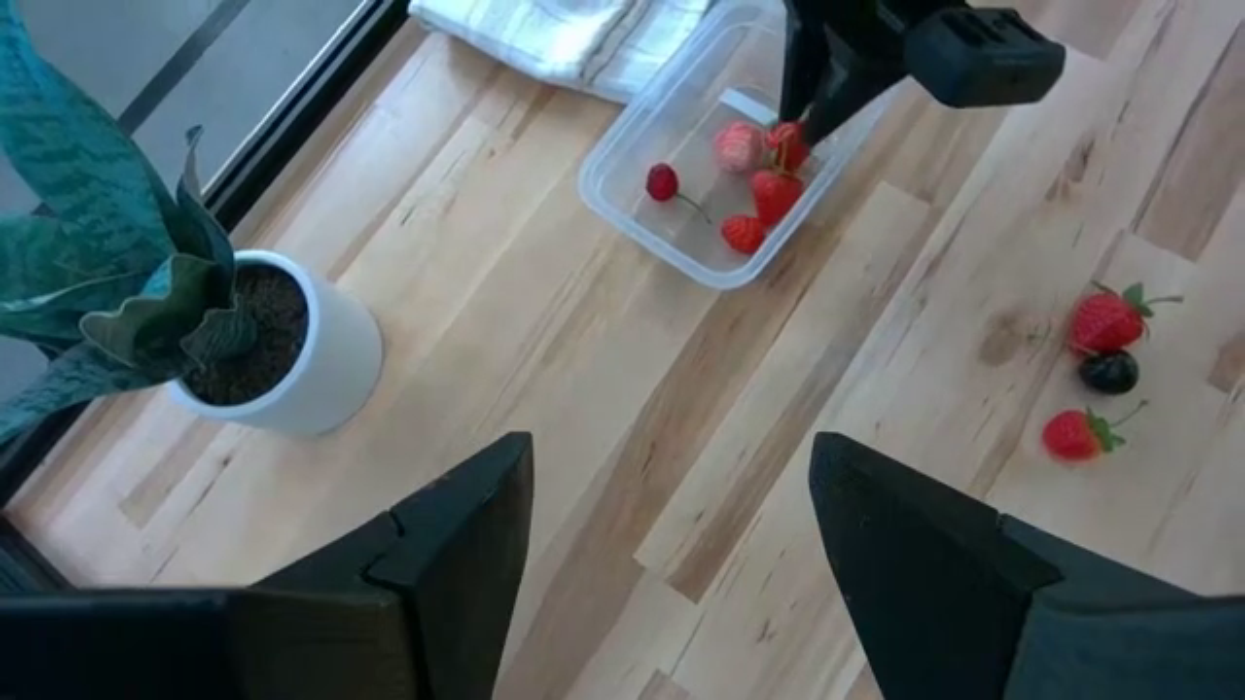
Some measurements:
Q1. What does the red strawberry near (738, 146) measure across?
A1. Approximately 3.0 cm.

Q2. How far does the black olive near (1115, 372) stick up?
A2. Approximately 2.1 cm.

